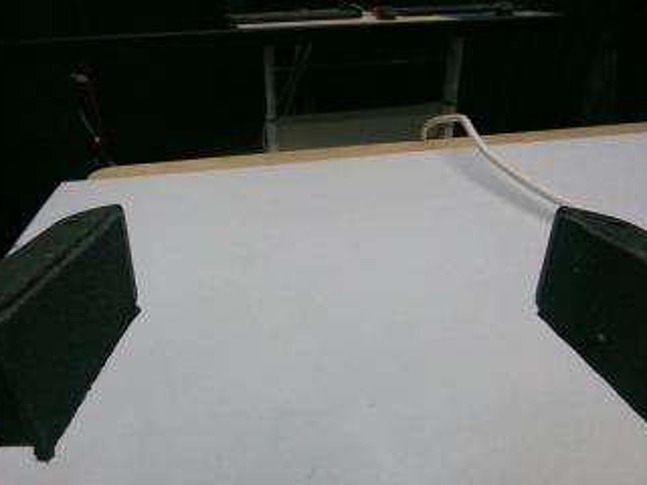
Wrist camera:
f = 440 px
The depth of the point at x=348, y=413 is 185 millimeters.
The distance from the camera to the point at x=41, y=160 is 1282 millimeters.
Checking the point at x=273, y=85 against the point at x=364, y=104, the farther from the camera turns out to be the point at x=364, y=104.
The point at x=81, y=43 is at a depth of 943 millimeters.
